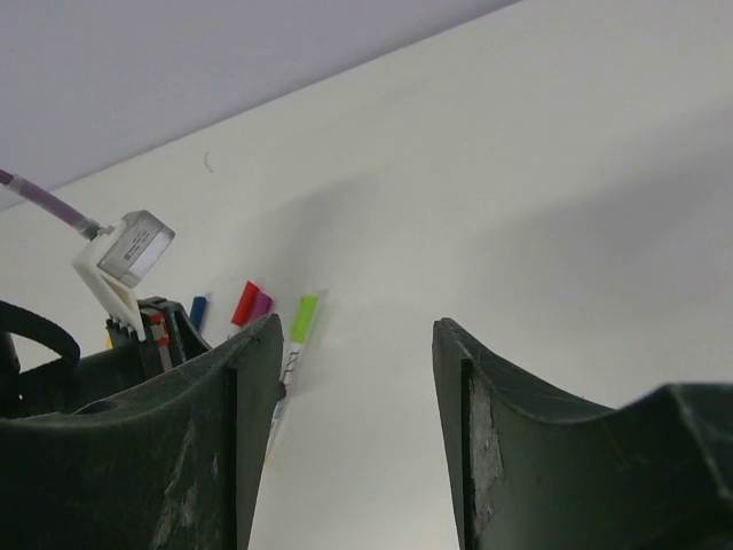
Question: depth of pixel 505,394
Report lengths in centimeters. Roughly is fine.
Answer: 8

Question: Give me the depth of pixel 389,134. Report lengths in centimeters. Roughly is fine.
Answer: 44

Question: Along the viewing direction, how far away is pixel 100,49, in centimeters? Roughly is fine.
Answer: 44

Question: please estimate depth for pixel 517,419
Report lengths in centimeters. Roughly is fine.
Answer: 6

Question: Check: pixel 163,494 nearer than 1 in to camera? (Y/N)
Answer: N

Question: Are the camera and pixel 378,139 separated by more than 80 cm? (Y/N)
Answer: N

